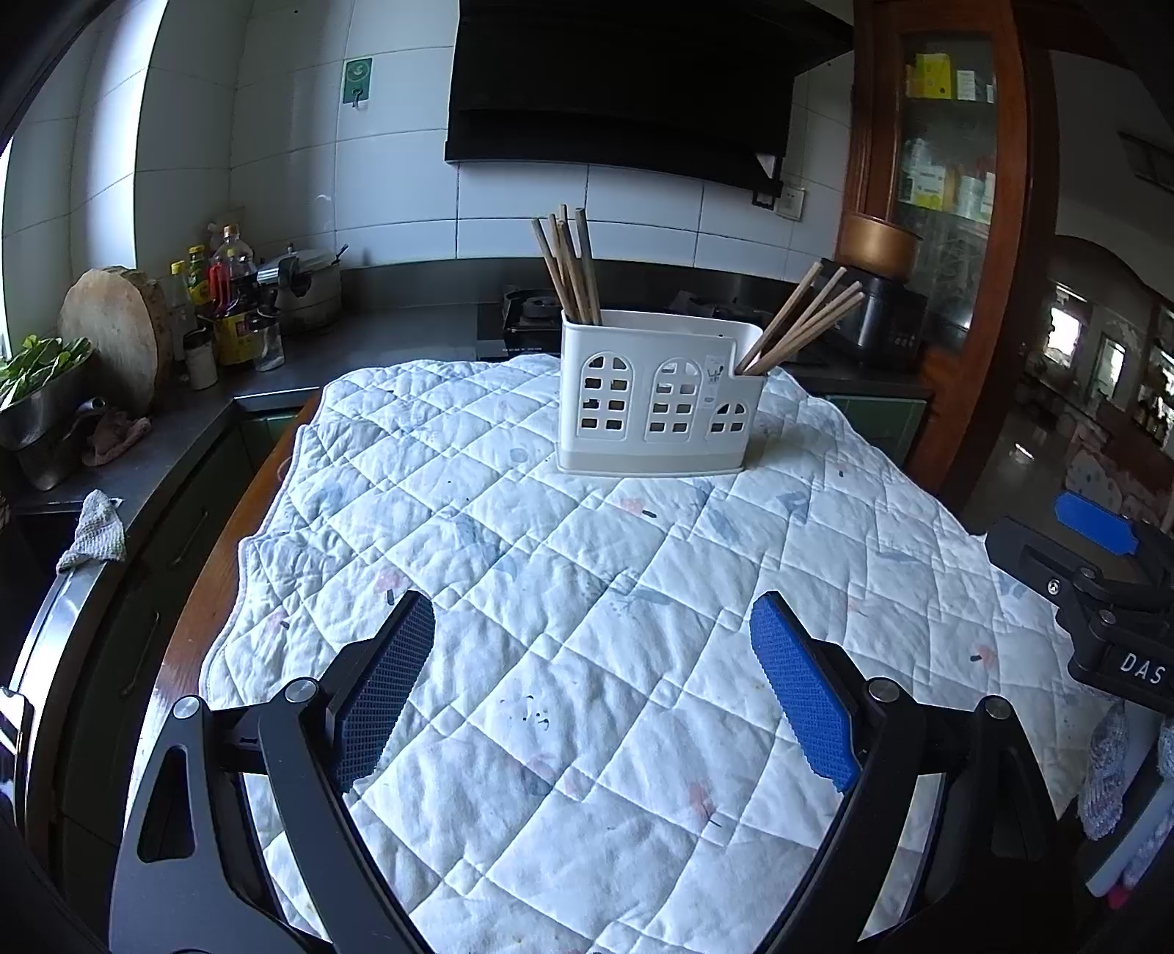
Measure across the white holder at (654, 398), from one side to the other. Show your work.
Real size ≈ 15.6 cm
Opposite edges: (659, 475), (664, 314)
Size in the image = sqrt((664 - 659)^2 + (475 - 314)^2) = 161 px
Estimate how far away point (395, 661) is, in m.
0.09
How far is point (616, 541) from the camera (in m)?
0.35
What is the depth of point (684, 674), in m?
0.25
